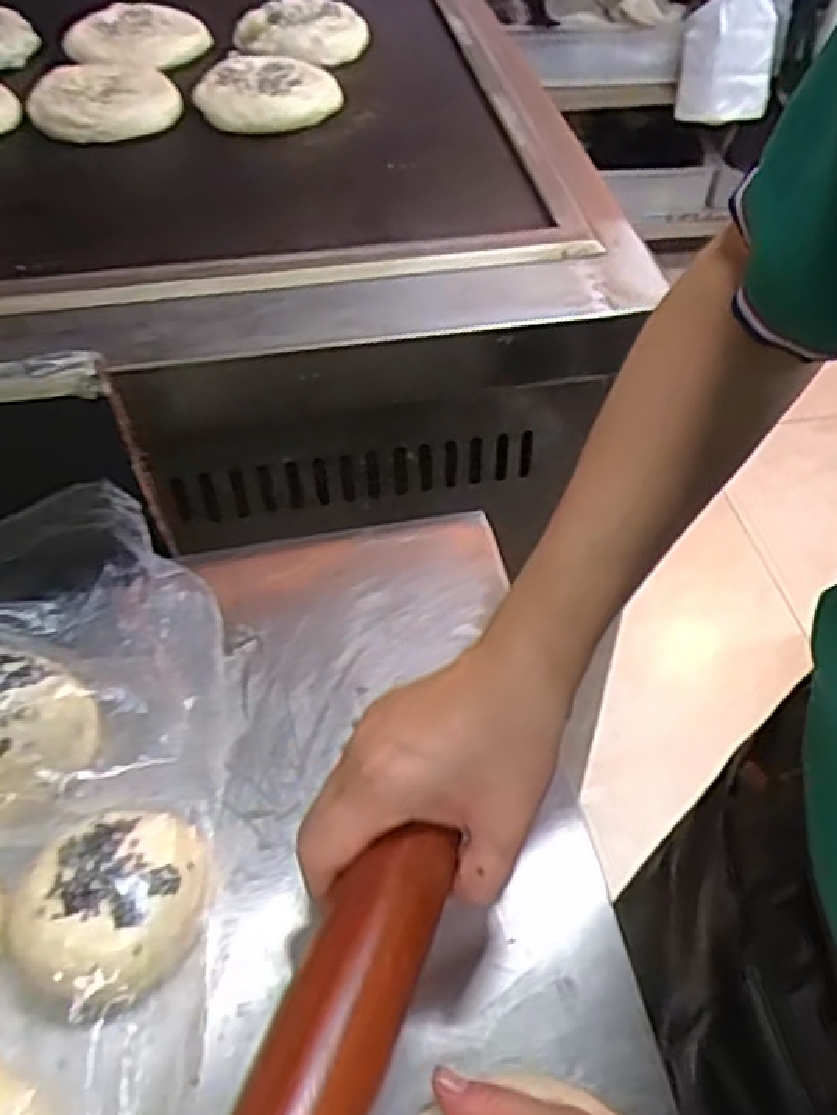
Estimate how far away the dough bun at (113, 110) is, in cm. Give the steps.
Opposite edges: (25, 105), (183, 104)
True size ≈ 14.4 cm
Size in the image = √((183 − 25)² + (105 − 104)²) = 158 px
Focal length ≈ 910 px
Depth = focal length × true size / size in the image = 910 × 14.4 / 158 = 82.9 cm
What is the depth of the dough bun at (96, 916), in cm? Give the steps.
Opposite edges: (105, 813), (105, 1018)
True size ≈ 9.2 cm
Size in the image = 1018 − 813 = 205 px
Depth = focal length × true size / size in the image = 910 × 9.2 / 205 = 40.8 cm
